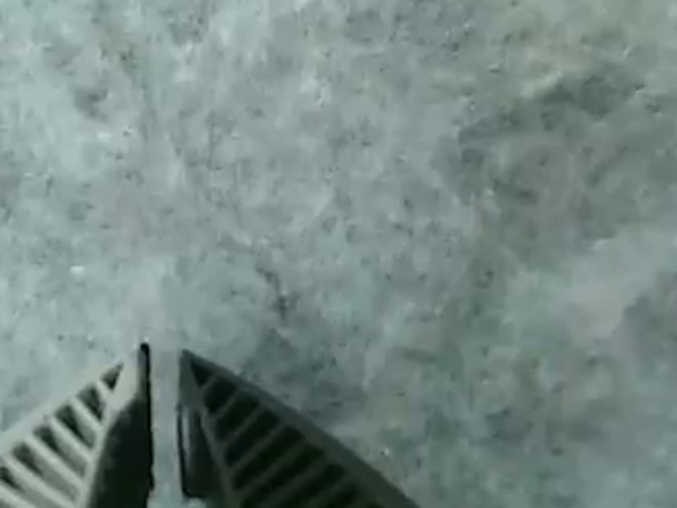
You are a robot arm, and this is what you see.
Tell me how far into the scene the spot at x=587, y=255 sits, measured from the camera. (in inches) 6 inches.
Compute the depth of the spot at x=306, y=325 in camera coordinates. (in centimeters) 14 centimeters.
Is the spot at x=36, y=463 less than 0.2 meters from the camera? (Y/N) Y.
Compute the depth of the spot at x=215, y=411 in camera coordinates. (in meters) 0.12 meters.
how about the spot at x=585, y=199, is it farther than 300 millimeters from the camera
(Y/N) N.
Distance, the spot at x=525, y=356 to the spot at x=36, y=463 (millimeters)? 77 millimeters.
